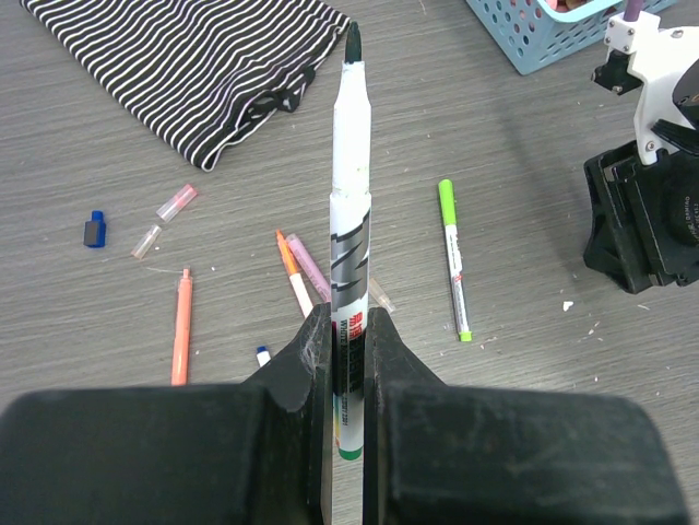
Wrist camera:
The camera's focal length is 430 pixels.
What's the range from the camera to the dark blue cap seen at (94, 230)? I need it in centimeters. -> Close to 37.5 cm.
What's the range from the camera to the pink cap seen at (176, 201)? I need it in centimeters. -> Close to 38.3 cm.
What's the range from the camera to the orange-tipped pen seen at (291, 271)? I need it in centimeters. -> Close to 36.5 cm.
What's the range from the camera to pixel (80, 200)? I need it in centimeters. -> Close to 39.4 cm.
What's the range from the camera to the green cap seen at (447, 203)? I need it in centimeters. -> Close to 37.5 cm.
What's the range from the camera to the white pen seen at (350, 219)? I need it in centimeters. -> Close to 9.9 cm.
